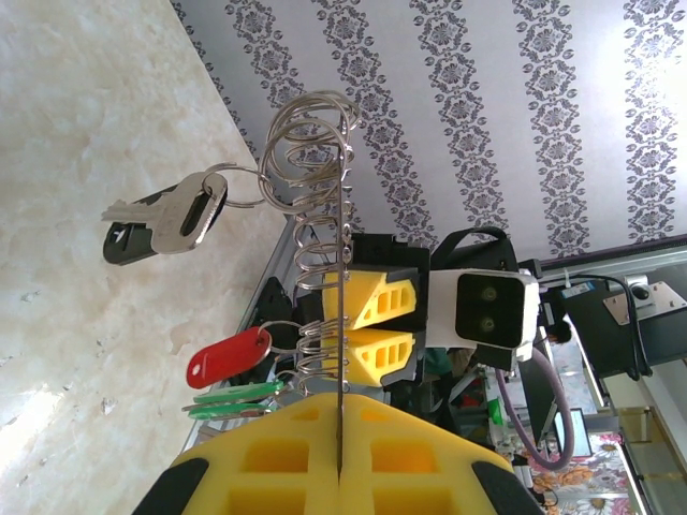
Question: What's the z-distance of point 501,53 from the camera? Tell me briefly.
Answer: It's 62.8 cm away.

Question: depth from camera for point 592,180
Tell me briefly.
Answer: Estimated at 72.3 cm.

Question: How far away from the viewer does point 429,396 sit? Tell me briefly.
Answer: That's 355.5 cm.

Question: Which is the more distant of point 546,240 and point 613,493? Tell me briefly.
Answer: That would be point 613,493.

